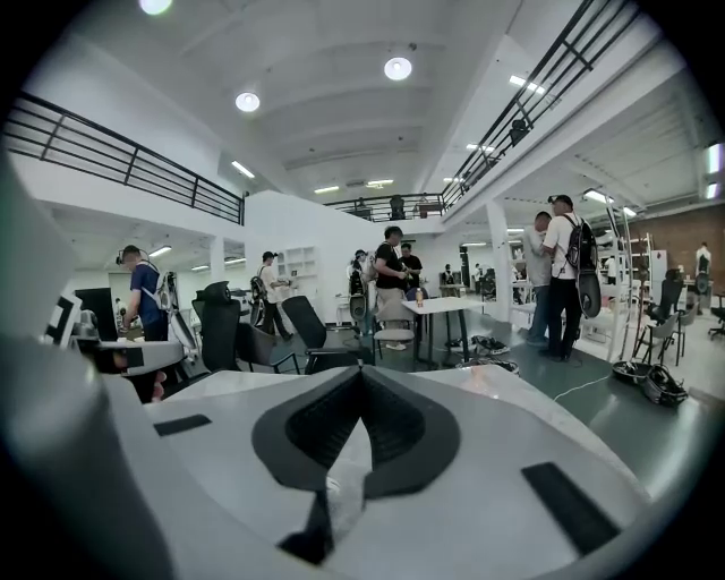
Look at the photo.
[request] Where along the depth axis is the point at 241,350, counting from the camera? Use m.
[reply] roughly 1.2m
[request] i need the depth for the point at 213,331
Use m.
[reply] roughly 0.9m
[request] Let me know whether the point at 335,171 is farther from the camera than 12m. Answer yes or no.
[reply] no
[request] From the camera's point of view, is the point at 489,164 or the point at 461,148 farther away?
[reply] the point at 461,148
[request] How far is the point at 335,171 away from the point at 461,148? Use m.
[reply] roughly 4.9m
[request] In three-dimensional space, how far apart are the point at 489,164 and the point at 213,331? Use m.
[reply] roughly 4.8m
